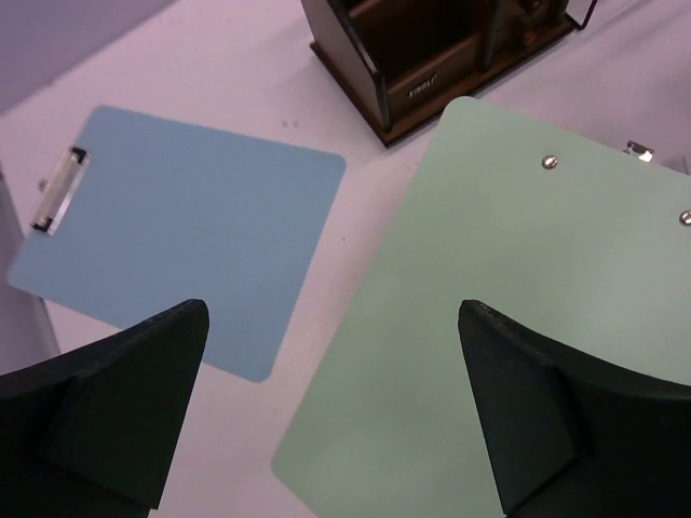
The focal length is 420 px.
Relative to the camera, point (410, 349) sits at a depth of 0.264m.
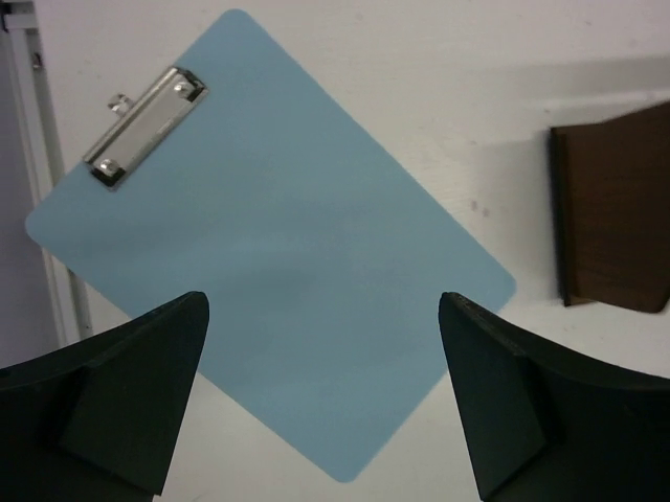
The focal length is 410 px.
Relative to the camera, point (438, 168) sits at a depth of 0.312m.
